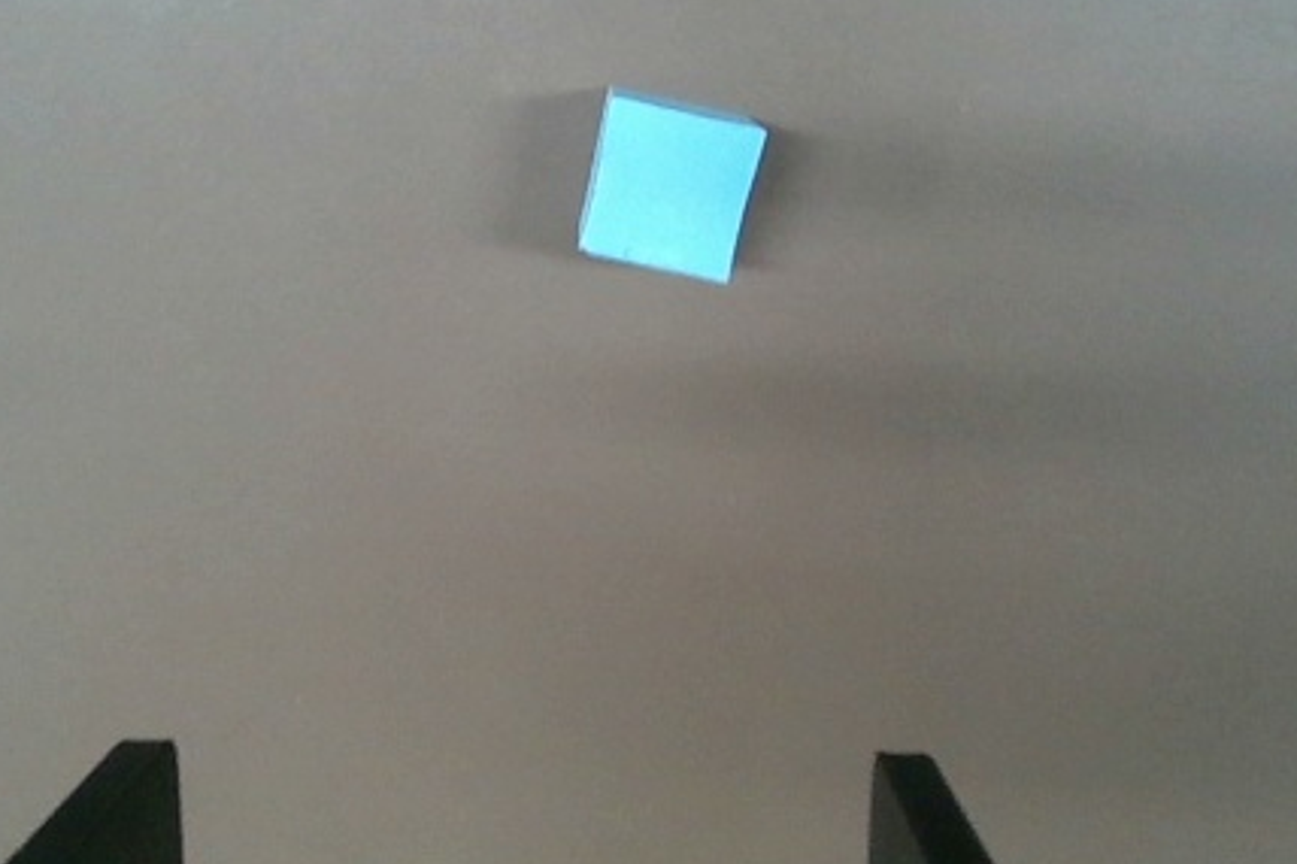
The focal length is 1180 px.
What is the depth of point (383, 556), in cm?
54.8
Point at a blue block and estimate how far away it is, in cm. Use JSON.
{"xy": [674, 165], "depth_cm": 43.9}
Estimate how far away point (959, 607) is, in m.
0.558
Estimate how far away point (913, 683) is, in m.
0.570
